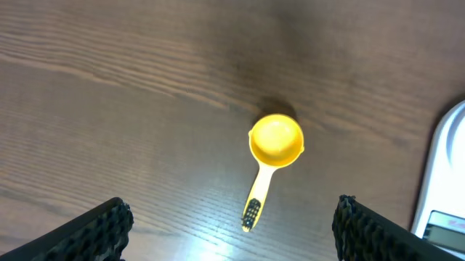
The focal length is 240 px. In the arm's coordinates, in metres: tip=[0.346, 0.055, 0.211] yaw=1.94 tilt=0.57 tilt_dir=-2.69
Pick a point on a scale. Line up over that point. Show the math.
Scale: at (438, 227)
Going straight down, the gripper lands at: (242, 174)
Offset right in the picture ≈ 0.232 m
Offset up in the picture ≈ -0.057 m
Picture right, in the arm's axes = (cos(yaw), sin(yaw)) = (cos(1.94), sin(1.94)) = (-0.361, 0.933)
Picture up, in the arm's axes = (-sin(yaw), cos(yaw)) = (-0.933, -0.361)
Move = offset right × picture right + offset up × picture up = 0.232 × (-0.361, 0.933) + (-0.057) × (-0.933, -0.361) = (-0.031, 0.237) m
New position = tip + move = (0.346, 0.055) + (-0.031, 0.237) = (0.315, 0.292) m
Distance to move = √((-0.031)² + 0.237²) = 0.239 m
Already lined up (within 0.02 m)? 0.239 ≥ 0.02, so no
